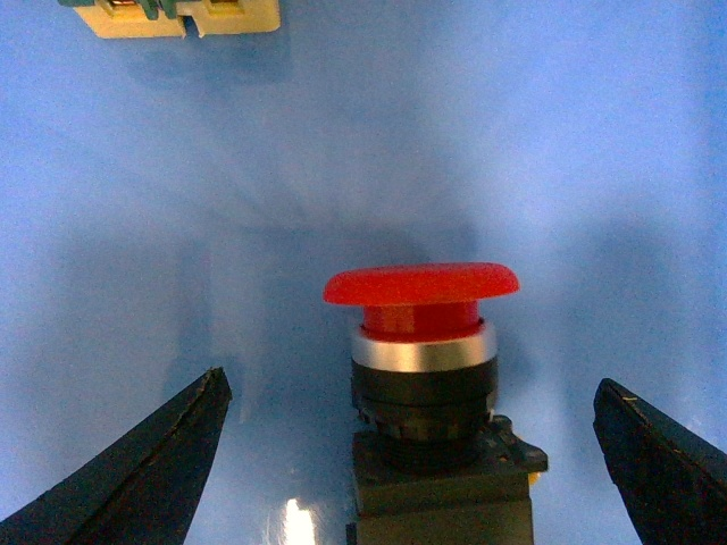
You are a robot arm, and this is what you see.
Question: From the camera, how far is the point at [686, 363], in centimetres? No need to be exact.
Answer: 12 centimetres

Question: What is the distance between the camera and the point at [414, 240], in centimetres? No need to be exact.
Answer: 12 centimetres

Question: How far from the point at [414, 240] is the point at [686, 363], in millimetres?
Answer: 82 millimetres

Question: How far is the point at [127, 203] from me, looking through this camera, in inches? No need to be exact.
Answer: 4 inches

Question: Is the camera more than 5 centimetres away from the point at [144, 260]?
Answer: yes

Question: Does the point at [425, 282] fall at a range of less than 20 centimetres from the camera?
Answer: yes

